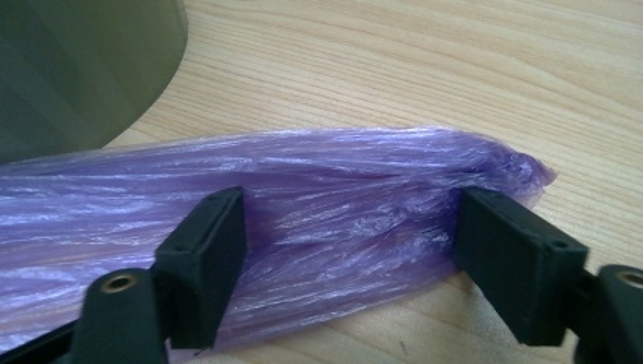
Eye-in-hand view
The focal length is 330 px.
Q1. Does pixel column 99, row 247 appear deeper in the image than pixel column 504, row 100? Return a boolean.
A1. False

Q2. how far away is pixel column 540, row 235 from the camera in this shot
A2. 6.3 cm

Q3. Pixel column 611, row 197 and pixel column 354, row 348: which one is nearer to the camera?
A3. Pixel column 354, row 348

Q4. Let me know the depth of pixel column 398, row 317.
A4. 9.6 cm

